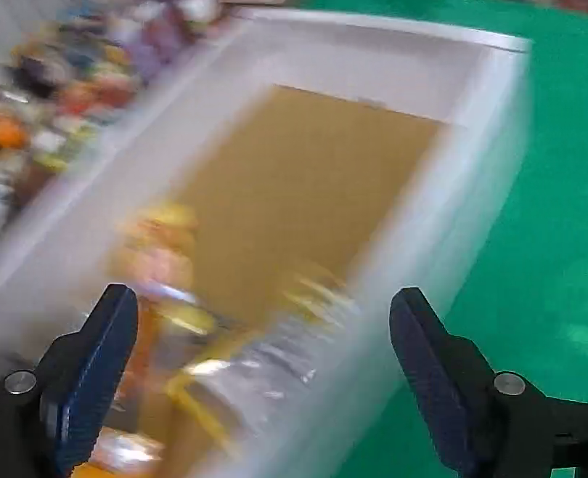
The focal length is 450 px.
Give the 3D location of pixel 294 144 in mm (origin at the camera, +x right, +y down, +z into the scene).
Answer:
(1, -97, 455)

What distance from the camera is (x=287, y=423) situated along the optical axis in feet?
0.685

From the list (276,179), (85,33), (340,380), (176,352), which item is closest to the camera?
(340,380)

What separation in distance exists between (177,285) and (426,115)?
283 mm

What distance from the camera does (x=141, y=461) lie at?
0.922ft

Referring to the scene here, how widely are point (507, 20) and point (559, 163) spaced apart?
236mm

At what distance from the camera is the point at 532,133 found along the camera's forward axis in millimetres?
360

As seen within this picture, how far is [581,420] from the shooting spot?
0.254 feet

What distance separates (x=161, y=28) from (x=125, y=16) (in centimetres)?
10.4

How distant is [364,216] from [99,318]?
0.292 meters

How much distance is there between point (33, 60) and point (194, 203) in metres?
0.774

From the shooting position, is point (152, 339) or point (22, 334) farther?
point (22, 334)

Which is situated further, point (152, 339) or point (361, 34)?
point (361, 34)

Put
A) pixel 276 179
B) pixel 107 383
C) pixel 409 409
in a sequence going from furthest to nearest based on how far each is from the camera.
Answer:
pixel 276 179 > pixel 409 409 > pixel 107 383

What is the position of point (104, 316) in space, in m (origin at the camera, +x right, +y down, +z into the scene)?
(-0.049, 0.022, 0.109)

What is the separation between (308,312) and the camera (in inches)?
13.30

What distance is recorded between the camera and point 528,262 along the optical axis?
301 mm

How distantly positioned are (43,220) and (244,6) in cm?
71.3

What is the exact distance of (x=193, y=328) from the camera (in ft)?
1.160

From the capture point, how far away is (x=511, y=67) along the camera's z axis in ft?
0.939

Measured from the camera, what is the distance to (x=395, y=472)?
0.254 meters

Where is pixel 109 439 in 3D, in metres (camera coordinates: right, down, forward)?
(-0.129, 0.150, 0.284)

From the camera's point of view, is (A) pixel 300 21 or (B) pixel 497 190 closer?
(B) pixel 497 190
